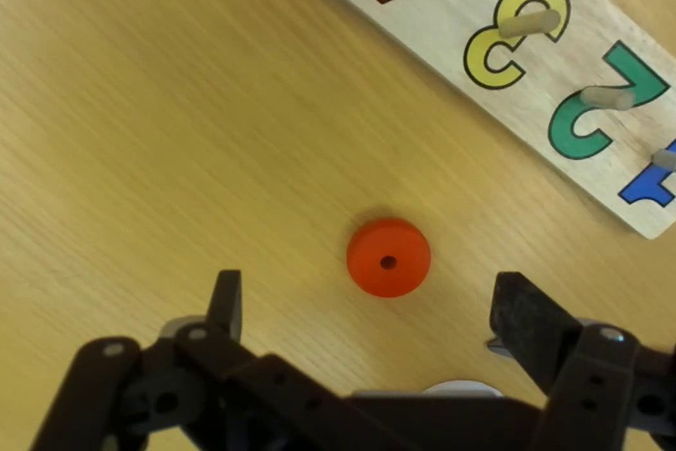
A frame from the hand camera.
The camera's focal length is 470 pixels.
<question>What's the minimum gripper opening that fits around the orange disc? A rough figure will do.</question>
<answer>About 0.04 meters across.</answer>
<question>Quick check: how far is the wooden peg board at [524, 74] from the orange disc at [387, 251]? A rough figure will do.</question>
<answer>approx 0.09 meters</answer>
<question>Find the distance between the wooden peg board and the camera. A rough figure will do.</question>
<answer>It's roughly 0.18 meters from the lens.</answer>
